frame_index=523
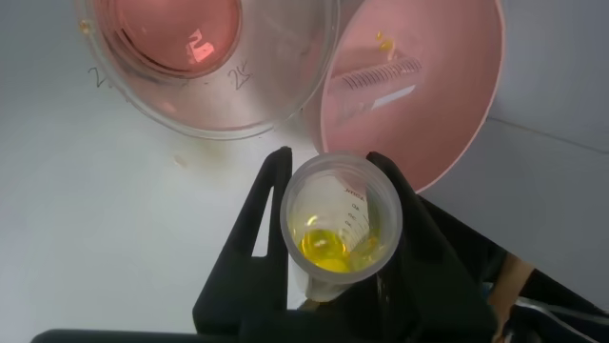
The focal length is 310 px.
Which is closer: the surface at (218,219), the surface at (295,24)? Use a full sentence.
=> The surface at (218,219) and the surface at (295,24) differ in depth, and the closer of them is the surface at (295,24).
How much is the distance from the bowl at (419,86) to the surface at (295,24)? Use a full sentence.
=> The vector from the bowl at (419,86) to the surface at (295,24) has a length of 0.110 meters.
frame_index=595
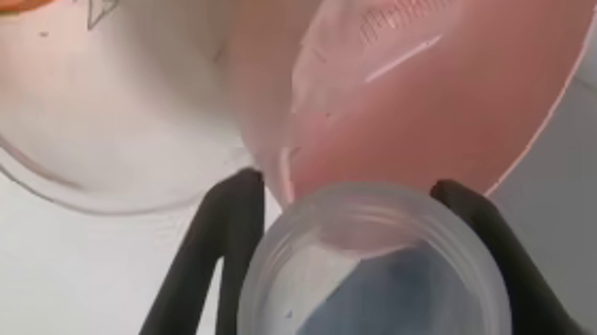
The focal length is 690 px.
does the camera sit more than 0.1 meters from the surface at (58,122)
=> Yes
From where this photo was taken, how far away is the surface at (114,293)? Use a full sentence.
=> The surface at (114,293) appears at a camera distance of 0.289 meters.
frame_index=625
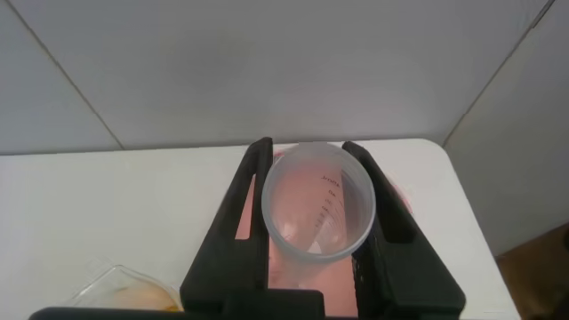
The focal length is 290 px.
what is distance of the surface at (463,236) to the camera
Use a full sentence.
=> The camera sees the surface at (463,236) at a depth of 0.282 meters.
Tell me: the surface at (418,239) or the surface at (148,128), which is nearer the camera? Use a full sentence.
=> Measured from the camera, the closer of the surface at (418,239) and the surface at (148,128) is the surface at (418,239).
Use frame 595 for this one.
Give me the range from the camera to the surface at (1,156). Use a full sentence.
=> Judging by eye, the surface at (1,156) is 0.224 meters from the camera.
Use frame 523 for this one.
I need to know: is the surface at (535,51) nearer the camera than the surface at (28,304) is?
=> No
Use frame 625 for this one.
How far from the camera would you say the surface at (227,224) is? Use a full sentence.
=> The z-distance from the camera to the surface at (227,224) is 0.081 meters.
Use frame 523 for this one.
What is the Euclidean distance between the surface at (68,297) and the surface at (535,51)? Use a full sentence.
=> Measured in 3D, the distance from the surface at (68,297) to the surface at (535,51) is 0.420 meters.
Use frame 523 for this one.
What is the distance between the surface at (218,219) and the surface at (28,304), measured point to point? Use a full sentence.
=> The segment joining the surface at (218,219) and the surface at (28,304) has a length of 0.135 meters.
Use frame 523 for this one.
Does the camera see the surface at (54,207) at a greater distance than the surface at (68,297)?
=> No
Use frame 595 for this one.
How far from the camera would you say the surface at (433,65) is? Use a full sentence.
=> The surface at (433,65) has a depth from the camera of 0.299 meters.
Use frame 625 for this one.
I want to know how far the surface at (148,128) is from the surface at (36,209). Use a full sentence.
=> The segment joining the surface at (148,128) and the surface at (36,209) has a length of 0.141 meters.
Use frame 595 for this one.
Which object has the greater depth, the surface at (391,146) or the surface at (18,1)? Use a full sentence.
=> When the surface at (391,146) and the surface at (18,1) are compared by camera distance, the farther is the surface at (391,146).
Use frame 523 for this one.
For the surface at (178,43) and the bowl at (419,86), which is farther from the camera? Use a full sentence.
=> Between the bowl at (419,86) and the surface at (178,43), the one that lies farther from the camera is the bowl at (419,86).
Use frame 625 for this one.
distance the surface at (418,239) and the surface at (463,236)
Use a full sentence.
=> The segment joining the surface at (418,239) and the surface at (463,236) has a length of 0.255 meters.
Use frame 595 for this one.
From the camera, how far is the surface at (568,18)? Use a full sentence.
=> Looking through the camera, the surface at (568,18) is about 0.272 meters away.
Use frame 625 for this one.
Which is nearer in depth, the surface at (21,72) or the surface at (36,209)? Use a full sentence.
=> Of the surface at (21,72) and the surface at (36,209), nearest the camera position is the surface at (21,72).
